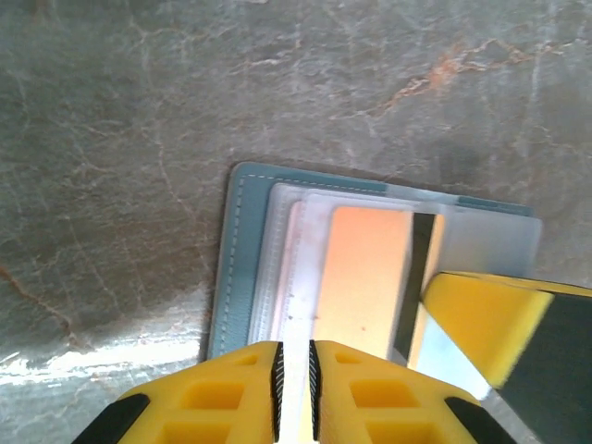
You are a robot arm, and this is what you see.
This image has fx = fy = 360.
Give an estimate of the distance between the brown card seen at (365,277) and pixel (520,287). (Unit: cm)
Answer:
5.1 cm
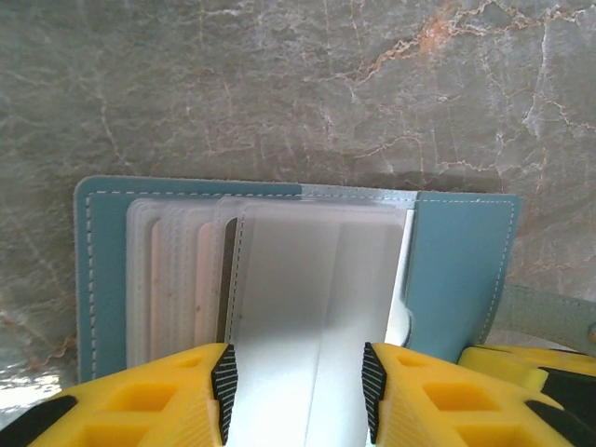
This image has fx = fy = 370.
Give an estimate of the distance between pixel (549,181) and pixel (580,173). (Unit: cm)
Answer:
2.6 cm
